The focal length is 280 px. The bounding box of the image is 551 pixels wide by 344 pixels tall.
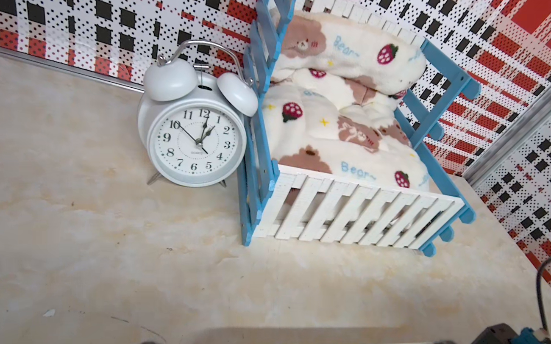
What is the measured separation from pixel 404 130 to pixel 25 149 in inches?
20.99

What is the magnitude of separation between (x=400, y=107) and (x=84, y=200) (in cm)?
59.0

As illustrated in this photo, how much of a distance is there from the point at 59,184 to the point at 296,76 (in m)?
0.346

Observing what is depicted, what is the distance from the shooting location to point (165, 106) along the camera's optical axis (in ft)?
0.933

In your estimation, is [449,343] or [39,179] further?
[39,179]

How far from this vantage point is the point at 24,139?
326mm

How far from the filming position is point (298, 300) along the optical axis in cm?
30.2

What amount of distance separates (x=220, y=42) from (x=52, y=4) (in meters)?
0.229

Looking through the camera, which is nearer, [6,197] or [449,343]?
[449,343]

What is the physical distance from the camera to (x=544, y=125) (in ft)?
2.132

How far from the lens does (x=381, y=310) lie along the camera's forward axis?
33.2 cm

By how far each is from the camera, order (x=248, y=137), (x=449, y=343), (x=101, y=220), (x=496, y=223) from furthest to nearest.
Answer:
1. (x=496, y=223)
2. (x=248, y=137)
3. (x=101, y=220)
4. (x=449, y=343)

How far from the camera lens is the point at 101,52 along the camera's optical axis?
0.482 m

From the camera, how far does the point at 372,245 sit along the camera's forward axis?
40.9cm

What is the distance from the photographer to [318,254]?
358 mm

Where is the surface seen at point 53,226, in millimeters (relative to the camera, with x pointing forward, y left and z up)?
(269, 201, -48)

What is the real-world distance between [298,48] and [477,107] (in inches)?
18.93

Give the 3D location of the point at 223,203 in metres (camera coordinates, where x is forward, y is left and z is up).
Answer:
(0.362, 0.064, -0.038)

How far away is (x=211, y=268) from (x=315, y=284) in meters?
0.122

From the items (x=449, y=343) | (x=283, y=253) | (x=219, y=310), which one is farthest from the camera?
(x=283, y=253)

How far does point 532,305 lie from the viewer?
17.94 inches

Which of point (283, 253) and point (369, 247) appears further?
point (369, 247)

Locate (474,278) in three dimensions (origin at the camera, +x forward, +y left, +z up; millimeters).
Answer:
(445, -335, -168)
